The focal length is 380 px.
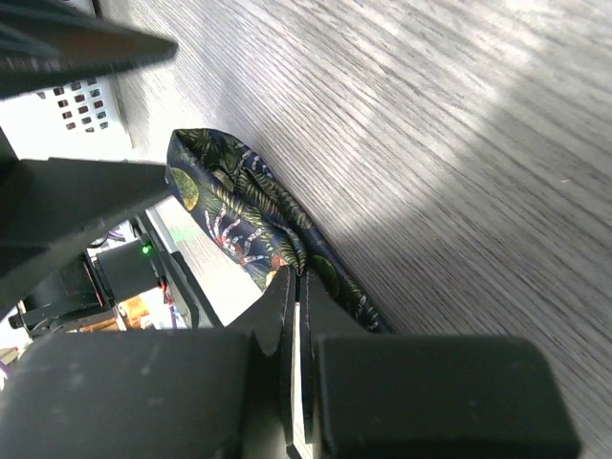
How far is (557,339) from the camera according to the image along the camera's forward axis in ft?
0.26

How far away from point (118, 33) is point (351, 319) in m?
0.12

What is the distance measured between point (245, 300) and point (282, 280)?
0.14 meters

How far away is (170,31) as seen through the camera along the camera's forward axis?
191mm

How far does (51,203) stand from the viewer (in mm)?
163

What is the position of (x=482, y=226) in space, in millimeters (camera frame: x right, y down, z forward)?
(39, -1, 84)

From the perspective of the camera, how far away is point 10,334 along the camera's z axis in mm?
339

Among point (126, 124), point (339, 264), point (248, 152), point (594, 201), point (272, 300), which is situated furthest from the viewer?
point (126, 124)

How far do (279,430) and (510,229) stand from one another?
6.2cm

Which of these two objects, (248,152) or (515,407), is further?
(248,152)

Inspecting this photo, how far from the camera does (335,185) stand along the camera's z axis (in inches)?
4.86

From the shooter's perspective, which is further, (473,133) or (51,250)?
(51,250)

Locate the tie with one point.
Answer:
(234, 215)

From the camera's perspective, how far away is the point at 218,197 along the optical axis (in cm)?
14.7

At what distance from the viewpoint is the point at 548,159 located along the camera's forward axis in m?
0.07

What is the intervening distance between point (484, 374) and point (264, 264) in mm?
118

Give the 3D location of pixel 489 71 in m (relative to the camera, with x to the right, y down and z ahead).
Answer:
(0.034, -0.030, 0.070)

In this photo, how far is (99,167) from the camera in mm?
179
